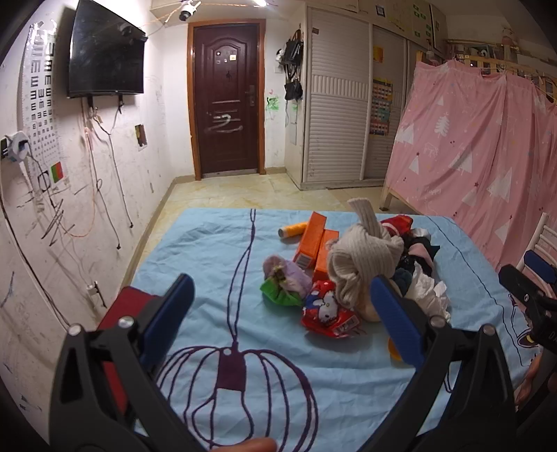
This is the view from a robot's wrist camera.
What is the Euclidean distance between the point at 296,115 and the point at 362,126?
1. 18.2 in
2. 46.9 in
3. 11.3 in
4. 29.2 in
4
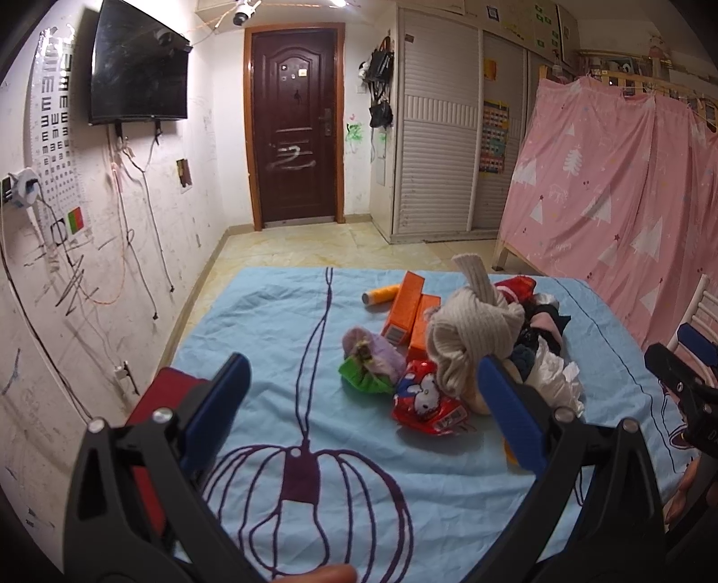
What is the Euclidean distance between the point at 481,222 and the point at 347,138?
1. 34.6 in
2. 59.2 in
2
